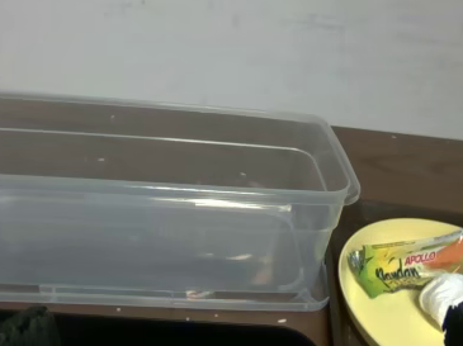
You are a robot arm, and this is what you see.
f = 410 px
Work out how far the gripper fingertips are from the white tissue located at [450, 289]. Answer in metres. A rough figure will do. 0.26 metres
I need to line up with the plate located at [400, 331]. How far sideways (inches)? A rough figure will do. 4 inches to the right
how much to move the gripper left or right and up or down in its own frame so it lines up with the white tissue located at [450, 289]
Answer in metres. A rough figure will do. 0.15 metres to the right, 0.13 metres down
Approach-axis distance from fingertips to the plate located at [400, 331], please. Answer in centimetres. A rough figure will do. 15 centimetres
